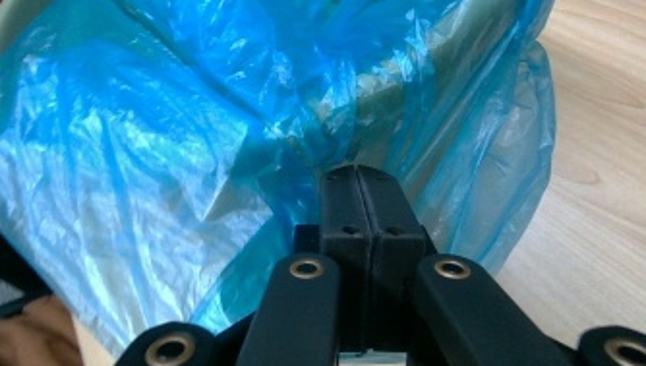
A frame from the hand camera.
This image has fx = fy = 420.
What's the range from the camera to pixel (434,41)? Use a full sentence.
Answer:
From the lens, pixel (434,41) is about 0.107 m away.
Please tell me the depth of pixel (383,312) as seen from the camera. Use a full sentence.
Answer:
The depth of pixel (383,312) is 0.081 m.
How far back from the lens is pixel (304,248)? Use a full sentence.
Answer:
From the lens, pixel (304,248) is about 0.090 m away.
Pixel (627,41) — depth? Use a full sentence.
Answer:
The depth of pixel (627,41) is 0.309 m.
